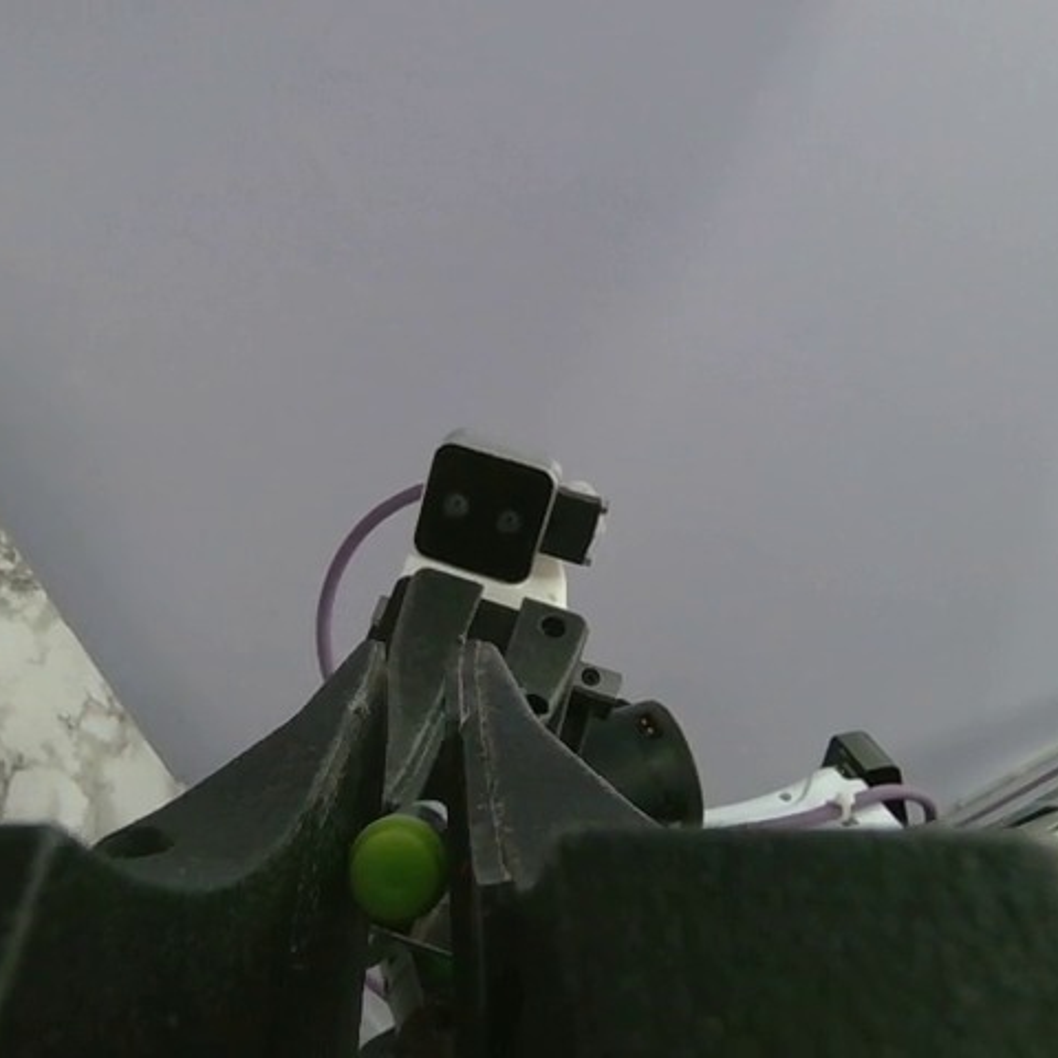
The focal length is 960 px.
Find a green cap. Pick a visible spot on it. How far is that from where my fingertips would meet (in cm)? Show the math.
Where the fingertips would meet: at (418, 660), depth: about 14.9 cm
Green cap: at (400, 860), depth: about 9.8 cm
Ahead = object depth - fingertip depth = 9.8 - 14.9 = -5.1 cm
Right of the fingertips: about 0.1 cm
Down from the fingertips: about 1.4 cm
Straight-line distance = sqrt(ahead^2 + right^2 + down^2) = sqrt((-5.1)^2 + 0.1^2 + 1.4^2) = 5.3 cm
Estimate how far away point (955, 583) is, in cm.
79.0
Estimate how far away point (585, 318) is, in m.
0.697
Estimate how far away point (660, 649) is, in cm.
77.3
